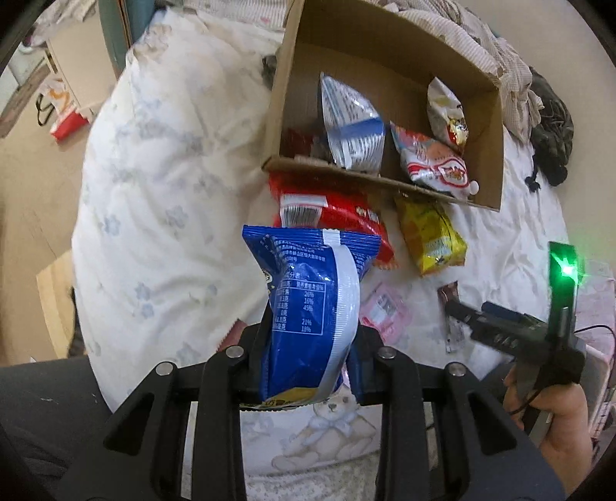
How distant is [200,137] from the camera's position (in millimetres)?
220

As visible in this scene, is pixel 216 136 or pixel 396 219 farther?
pixel 396 219

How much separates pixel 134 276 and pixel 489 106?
1.542 feet

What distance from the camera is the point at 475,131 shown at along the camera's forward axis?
0.821 ft

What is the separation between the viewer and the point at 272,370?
77 mm

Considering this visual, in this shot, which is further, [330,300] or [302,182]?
[302,182]

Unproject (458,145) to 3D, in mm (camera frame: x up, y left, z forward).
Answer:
(115, -169, 213)

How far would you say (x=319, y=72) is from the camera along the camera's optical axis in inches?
8.94

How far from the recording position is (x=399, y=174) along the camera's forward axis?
26.8cm

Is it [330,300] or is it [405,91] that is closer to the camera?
[330,300]

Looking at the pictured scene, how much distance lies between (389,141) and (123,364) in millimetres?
379

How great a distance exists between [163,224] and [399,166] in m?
0.27

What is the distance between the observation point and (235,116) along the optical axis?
0.24 metres

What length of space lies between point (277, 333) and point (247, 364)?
0.02 m

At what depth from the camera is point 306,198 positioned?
0.562ft

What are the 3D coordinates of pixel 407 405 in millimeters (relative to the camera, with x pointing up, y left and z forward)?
(-44, -27, 51)

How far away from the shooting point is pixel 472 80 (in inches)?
7.91

